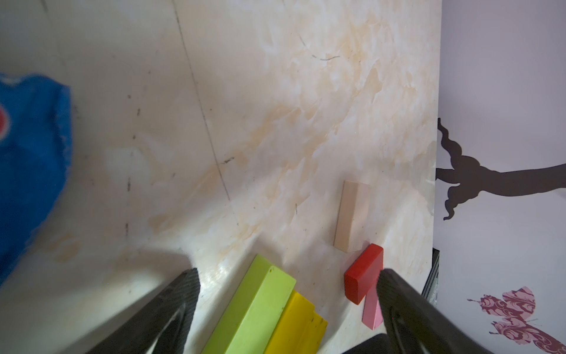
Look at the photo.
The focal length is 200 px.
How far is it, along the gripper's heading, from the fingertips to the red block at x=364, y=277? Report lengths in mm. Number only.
69
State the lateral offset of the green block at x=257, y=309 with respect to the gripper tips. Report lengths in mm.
left 16
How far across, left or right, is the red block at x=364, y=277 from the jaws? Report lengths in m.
right 0.080
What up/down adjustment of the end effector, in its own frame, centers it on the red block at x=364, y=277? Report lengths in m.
down 0.092
